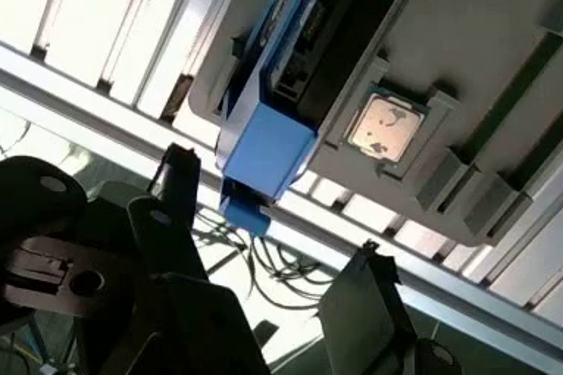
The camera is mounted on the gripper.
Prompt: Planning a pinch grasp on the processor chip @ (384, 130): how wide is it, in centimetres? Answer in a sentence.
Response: Side to side, the width of the processor chip @ (384, 130) is about 3.2cm.

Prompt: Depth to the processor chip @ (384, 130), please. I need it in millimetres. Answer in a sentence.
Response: From the viewpoint of this photo, the processor chip @ (384, 130) is 322mm away.

